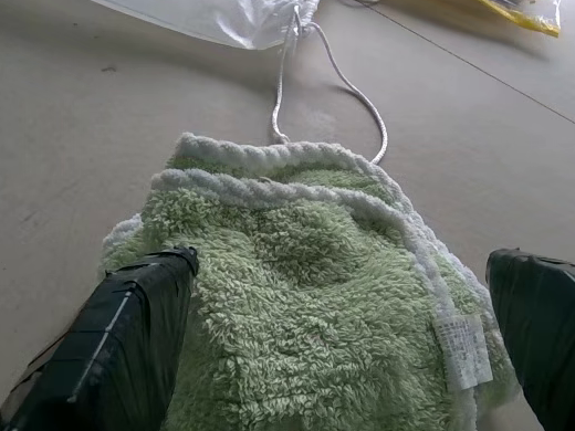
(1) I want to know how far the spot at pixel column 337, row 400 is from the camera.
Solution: That's 10.2 cm.
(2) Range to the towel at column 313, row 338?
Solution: 11.0 cm from the camera.
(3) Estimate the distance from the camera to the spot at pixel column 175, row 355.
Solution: The spot at pixel column 175, row 355 sits about 8.5 cm away.
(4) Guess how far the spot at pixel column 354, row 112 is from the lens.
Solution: The camera is 23.1 cm from the spot at pixel column 354, row 112.
